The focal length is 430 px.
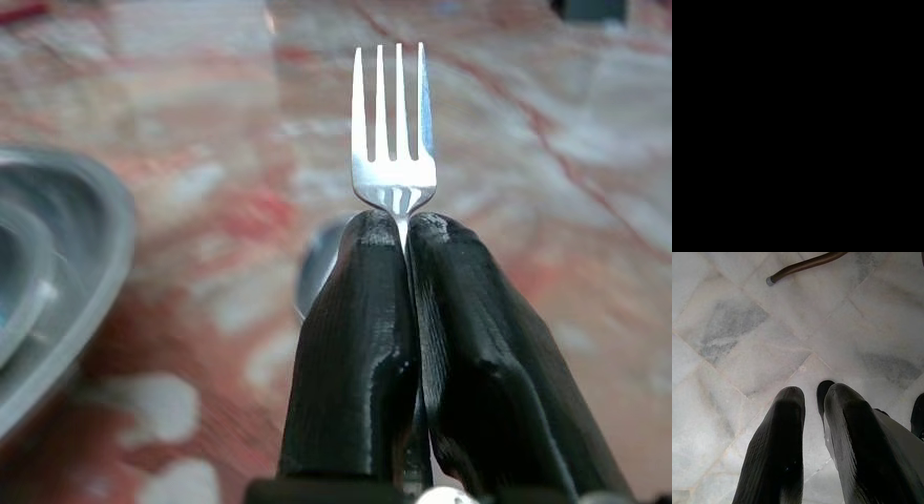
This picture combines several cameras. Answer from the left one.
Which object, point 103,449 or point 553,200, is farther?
point 553,200

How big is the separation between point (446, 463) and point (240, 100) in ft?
1.00

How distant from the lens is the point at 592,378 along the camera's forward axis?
0.13m

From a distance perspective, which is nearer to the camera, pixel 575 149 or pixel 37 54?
pixel 575 149

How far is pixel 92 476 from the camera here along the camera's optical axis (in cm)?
11.6

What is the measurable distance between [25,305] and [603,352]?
0.18 m

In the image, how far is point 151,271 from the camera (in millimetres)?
178

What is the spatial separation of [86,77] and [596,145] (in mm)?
414

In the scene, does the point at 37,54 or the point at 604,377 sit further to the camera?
the point at 37,54

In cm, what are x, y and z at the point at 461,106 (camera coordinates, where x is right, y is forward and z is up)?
(9.0, 29.9, 9.8)

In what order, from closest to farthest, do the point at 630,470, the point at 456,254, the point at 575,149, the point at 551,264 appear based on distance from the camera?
the point at 456,254, the point at 630,470, the point at 551,264, the point at 575,149

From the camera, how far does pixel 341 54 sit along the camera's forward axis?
40.4 cm

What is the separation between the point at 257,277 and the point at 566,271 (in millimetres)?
125

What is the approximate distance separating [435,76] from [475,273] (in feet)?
1.05

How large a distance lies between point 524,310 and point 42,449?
13.7 centimetres

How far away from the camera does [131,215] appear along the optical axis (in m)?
0.15

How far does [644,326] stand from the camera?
0.15 meters

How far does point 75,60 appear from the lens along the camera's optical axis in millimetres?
428

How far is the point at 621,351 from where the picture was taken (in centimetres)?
14.1

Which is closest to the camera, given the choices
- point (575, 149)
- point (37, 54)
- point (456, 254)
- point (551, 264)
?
point (456, 254)

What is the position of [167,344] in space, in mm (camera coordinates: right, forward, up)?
(-59, 149, -35)

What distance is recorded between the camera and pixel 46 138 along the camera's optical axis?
0.28m

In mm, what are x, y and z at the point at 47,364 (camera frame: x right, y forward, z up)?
(-67, 98, -28)
